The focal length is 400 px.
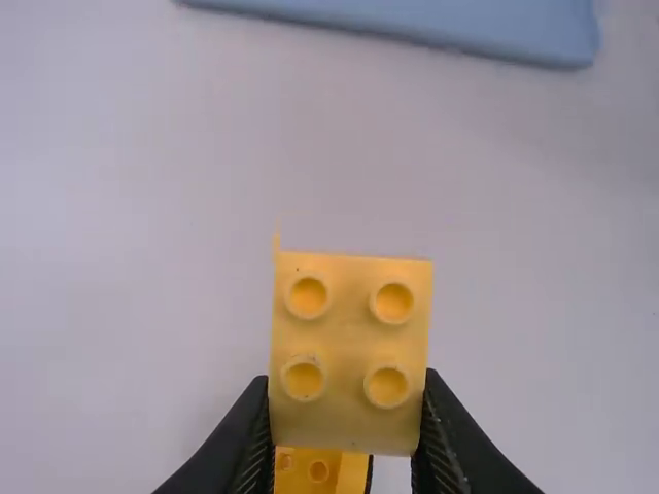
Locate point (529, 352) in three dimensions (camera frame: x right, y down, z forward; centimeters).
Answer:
(10.8, 5.8, 22.6)

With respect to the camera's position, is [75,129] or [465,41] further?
[465,41]

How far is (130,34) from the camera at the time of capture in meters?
0.33

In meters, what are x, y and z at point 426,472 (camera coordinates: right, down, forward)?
(0.016, 0.041, 0.074)

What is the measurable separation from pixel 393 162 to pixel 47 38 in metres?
0.29

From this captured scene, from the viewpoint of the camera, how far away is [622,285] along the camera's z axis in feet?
0.82

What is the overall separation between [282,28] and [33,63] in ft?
0.64

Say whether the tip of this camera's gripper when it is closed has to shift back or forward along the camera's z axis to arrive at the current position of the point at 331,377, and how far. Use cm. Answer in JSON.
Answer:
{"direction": "back", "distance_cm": 1.8}

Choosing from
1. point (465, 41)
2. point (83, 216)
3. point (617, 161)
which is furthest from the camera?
point (465, 41)

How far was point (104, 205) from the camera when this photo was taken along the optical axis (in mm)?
250

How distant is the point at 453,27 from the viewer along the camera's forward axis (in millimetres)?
344

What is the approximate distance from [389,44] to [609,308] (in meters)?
0.26

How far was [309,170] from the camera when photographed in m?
0.28

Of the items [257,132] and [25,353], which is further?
[257,132]

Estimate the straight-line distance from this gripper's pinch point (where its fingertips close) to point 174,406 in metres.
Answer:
0.14

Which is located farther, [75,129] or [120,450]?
[75,129]

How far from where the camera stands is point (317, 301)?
7.7 centimetres

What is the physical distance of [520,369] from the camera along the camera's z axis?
22.1 centimetres

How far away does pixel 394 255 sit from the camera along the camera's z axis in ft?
0.82

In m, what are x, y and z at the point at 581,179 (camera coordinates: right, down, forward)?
(0.176, -0.052, 0.288)

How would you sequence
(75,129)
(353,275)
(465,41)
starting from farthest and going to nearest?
(465,41)
(75,129)
(353,275)

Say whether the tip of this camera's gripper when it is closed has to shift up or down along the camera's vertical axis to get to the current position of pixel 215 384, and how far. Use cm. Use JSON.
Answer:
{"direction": "down", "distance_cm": 3.4}

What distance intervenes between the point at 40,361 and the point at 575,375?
286 mm

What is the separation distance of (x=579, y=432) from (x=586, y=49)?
0.31m

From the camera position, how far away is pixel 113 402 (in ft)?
0.65

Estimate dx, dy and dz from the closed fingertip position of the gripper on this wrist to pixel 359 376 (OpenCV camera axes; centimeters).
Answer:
(0.4, -1.1, -1.9)

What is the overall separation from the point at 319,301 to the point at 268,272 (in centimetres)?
16.5
